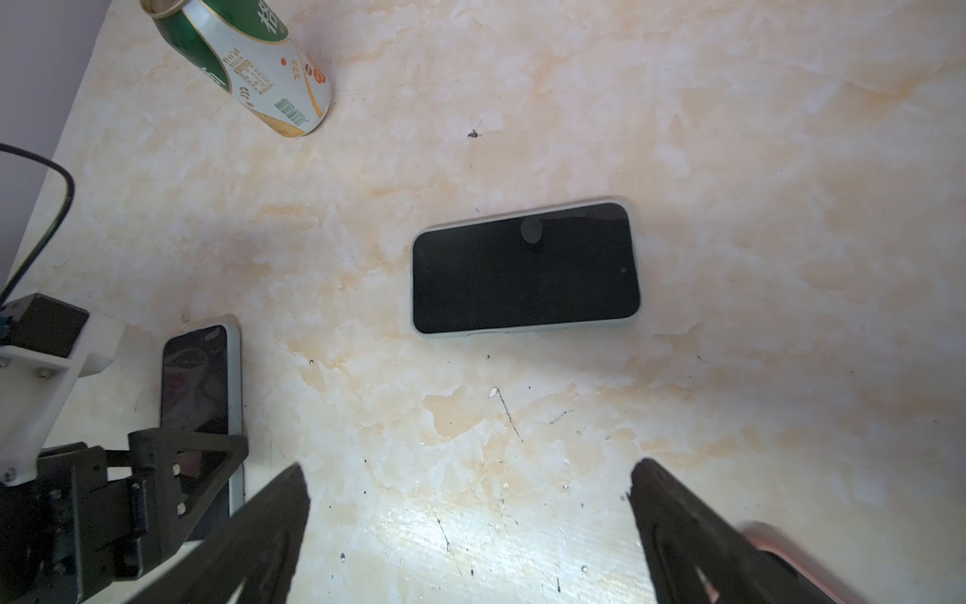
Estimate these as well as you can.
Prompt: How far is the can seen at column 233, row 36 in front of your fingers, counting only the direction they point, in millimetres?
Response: 202 mm

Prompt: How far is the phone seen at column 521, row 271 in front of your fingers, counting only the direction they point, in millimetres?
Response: 143 mm

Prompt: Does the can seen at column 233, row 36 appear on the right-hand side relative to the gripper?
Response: No

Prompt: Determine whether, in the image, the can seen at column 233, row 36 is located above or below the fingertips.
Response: Above

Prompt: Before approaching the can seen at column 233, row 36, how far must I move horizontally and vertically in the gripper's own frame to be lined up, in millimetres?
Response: 157 mm to the left; 128 mm up

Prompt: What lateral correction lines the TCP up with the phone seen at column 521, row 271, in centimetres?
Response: 3.1 cm to the right

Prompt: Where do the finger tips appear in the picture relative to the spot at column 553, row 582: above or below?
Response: Above

